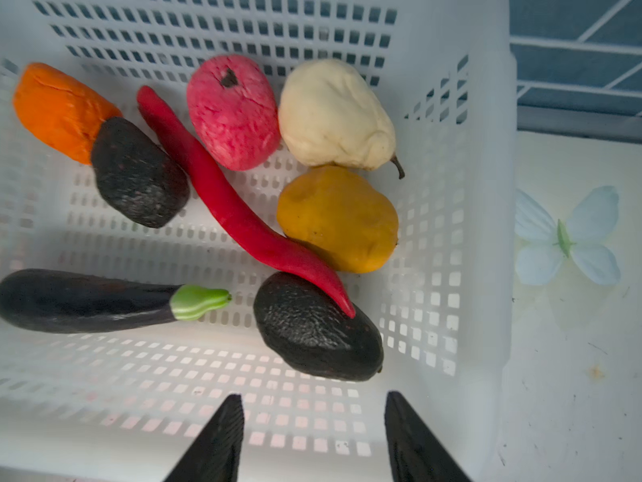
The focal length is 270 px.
Question: If you pull the orange ball toward the centre of the photo, on which side of it are you, right or left?
Answer: Right

Question: If you push the orange ball sideways from its left side, as seen from the camera, does it move toward the gripper or away from the gripper?
Answer: Toward the gripper

